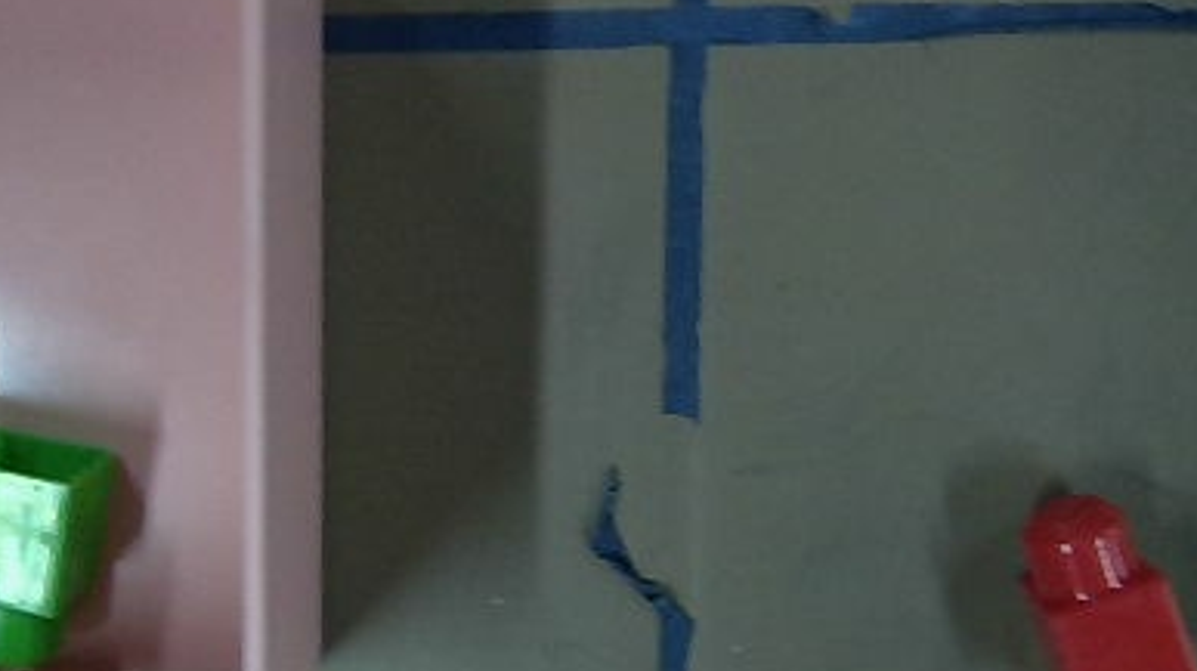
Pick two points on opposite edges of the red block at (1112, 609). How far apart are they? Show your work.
Real span ~ 3.3 cm
Endpoints: (1048, 635), (1172, 586)
Span in pixels = sqrt((1172 - 1048)**2 + (635 - 586)**2) = 133 px
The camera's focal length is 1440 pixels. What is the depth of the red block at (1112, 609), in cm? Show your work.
Distance from the camera = focal length * real span / span in pixels = 1440 * 3.3 / 133 = 35.7 cm
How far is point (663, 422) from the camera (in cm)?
39.0
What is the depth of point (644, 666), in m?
0.402
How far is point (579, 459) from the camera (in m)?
0.392
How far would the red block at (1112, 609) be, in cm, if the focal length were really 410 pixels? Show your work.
Distance from the camera = focal length * real span / span in pixels = 410 * 3.3 / 133 = 10.2 cm
